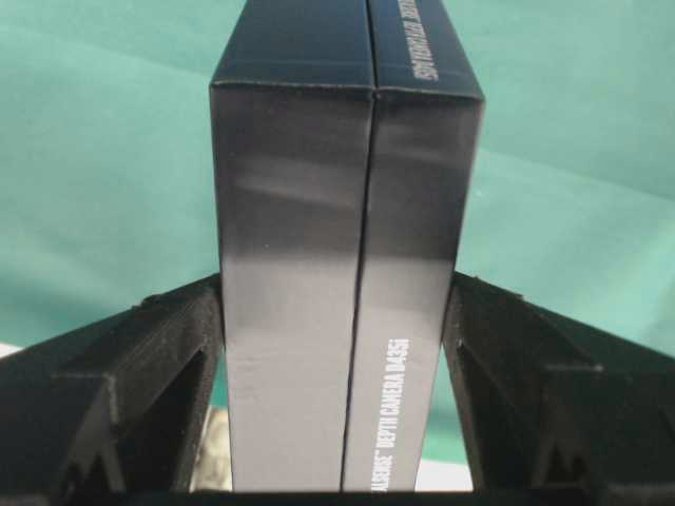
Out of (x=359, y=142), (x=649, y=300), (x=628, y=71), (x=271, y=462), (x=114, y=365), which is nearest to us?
(x=114, y=365)

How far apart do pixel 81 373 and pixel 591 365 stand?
0.231 ft

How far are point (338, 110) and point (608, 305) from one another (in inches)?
16.57

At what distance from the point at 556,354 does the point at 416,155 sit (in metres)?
0.042

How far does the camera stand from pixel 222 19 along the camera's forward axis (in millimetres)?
428

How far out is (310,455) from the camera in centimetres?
17.1

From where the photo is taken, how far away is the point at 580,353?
0.328 feet

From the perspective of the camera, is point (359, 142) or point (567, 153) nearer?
point (359, 142)

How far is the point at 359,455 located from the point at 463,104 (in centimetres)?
9.5

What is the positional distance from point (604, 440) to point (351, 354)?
0.251ft

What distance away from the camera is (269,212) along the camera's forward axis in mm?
125

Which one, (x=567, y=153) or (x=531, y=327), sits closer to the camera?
(x=531, y=327)

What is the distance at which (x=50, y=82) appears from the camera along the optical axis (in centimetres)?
44.5

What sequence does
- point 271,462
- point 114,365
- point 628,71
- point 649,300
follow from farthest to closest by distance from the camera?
point 649,300, point 628,71, point 271,462, point 114,365

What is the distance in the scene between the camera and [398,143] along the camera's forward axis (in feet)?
0.387

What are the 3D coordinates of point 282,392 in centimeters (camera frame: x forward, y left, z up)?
(15.6, 1.2, -3.0)

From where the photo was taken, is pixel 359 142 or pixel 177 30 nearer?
pixel 359 142

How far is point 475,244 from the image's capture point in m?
0.472

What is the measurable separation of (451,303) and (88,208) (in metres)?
0.386

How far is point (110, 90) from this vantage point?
0.445 metres

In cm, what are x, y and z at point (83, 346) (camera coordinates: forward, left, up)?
(10.4, 3.8, -1.3)

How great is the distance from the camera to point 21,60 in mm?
441

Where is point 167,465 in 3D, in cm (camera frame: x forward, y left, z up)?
(12.0, 2.9, -3.6)
